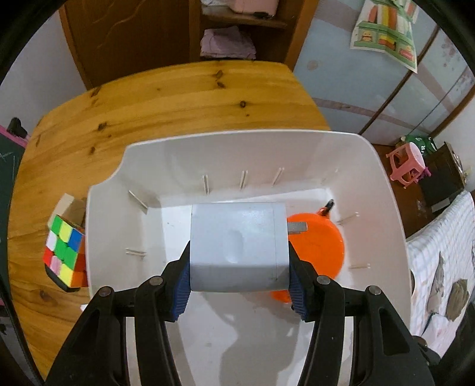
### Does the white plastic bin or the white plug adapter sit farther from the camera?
The white plastic bin

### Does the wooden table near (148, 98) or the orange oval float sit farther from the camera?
The wooden table

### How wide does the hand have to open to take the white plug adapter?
5.2 cm

